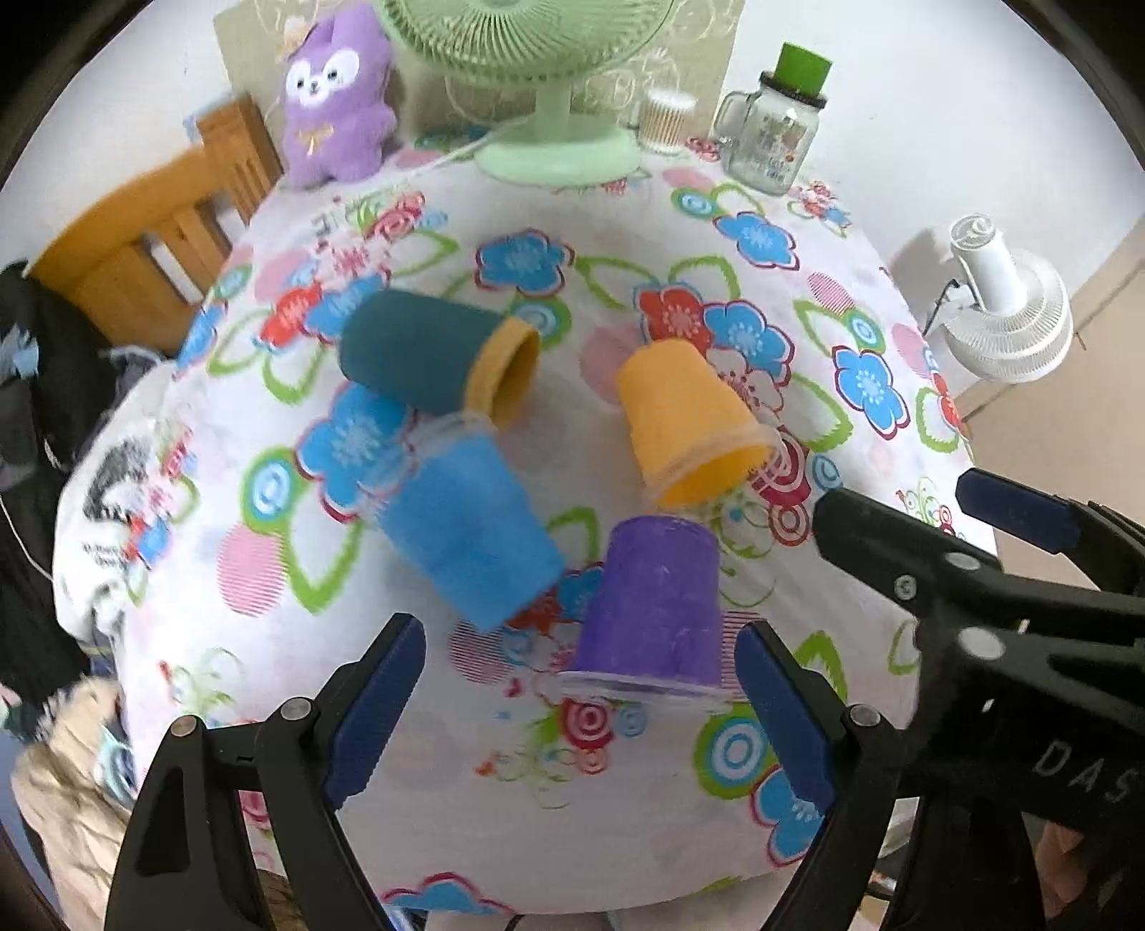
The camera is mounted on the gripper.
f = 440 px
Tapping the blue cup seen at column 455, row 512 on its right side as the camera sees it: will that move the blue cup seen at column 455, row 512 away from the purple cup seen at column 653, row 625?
yes
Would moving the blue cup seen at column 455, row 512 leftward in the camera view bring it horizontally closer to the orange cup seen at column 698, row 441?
no
